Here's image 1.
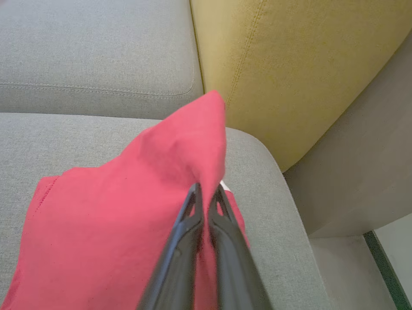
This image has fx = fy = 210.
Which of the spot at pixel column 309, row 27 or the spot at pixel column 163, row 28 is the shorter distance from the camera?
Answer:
Between the spot at pixel column 309, row 27 and the spot at pixel column 163, row 28, the lens is nearest to the spot at pixel column 309, row 27.
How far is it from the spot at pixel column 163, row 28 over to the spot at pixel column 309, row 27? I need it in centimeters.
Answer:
The spot at pixel column 163, row 28 and the spot at pixel column 309, row 27 sit about 42.1 centimeters from each other.
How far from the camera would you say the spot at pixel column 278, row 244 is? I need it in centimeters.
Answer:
The spot at pixel column 278, row 244 sits 24.9 centimeters from the camera.
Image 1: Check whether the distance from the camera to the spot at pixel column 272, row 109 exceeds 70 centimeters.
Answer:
No.
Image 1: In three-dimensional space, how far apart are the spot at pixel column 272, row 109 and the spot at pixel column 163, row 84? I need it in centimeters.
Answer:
Going straight from the spot at pixel column 272, row 109 to the spot at pixel column 163, row 84 covers 23.8 centimeters.
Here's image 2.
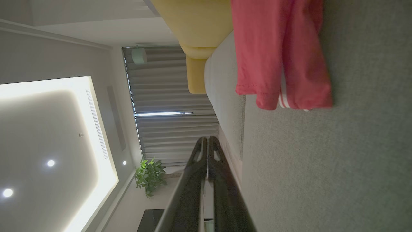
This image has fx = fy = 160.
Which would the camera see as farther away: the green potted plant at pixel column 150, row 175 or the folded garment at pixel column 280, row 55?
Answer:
Between the green potted plant at pixel column 150, row 175 and the folded garment at pixel column 280, row 55, the one lying at greater depth is the green potted plant.
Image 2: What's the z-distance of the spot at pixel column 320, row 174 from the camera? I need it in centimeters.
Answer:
The distance between the lens and the spot at pixel column 320, row 174 is 14.8 centimeters.
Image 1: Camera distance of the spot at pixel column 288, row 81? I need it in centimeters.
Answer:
The spot at pixel column 288, row 81 lies at roughly 40.2 centimeters from the camera.
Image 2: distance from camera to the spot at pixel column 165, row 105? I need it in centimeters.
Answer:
In camera coordinates, the spot at pixel column 165, row 105 has a depth of 368.9 centimeters.
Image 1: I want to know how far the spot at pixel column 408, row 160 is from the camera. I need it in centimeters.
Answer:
The z-distance from the camera to the spot at pixel column 408, row 160 is 37.0 centimeters.
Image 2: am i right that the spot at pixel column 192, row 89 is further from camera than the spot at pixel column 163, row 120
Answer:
No.
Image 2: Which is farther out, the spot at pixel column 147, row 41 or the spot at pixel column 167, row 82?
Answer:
Between the spot at pixel column 147, row 41 and the spot at pixel column 167, row 82, the object deeper in the scene is the spot at pixel column 167, row 82.
